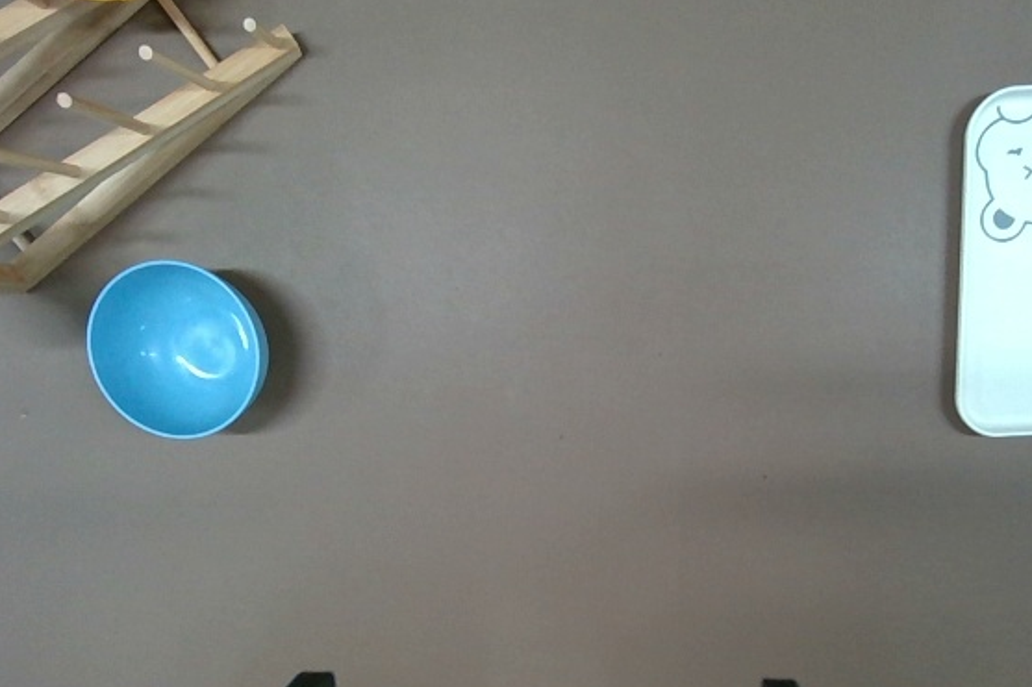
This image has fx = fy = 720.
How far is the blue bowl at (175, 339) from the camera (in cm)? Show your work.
Real size ≈ 13.4 cm
Opposite edges: (128, 419), (222, 279)
Apparent size = √((222 − 128)² + (419 − 279)²) = 169 px
Depth = focal length × real size ÷ apparent size = 720 × 13.4 ÷ 169 = 57.1 cm
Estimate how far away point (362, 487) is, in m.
0.609
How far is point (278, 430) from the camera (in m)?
0.603
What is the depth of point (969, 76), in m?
0.542
